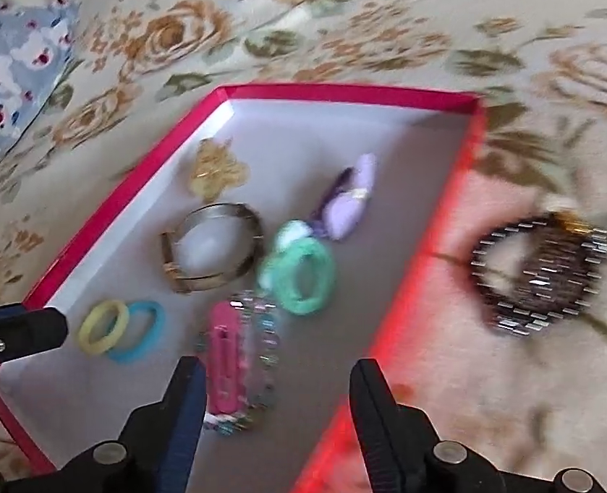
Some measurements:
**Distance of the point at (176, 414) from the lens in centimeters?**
8.9 cm

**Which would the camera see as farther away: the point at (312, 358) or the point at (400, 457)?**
The point at (312, 358)

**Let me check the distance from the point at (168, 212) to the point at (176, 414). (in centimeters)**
21.6 cm

